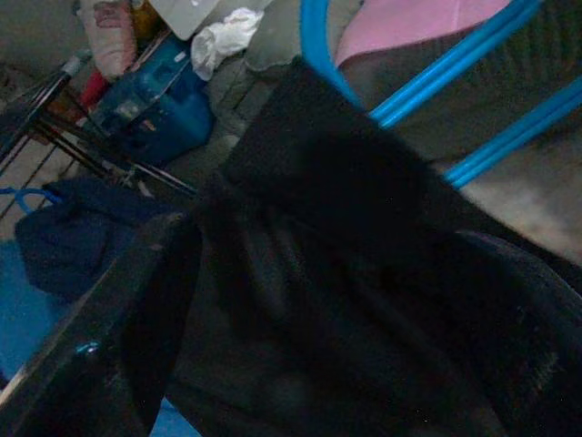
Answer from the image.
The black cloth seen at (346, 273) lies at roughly 4.8 inches from the camera.
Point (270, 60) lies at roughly 34.4 inches from the camera.
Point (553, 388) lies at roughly 2.4 inches from the camera.
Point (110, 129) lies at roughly 48.3 inches from the camera.
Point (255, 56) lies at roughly 34.9 inches from the camera.
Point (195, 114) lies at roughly 43.8 inches from the camera.
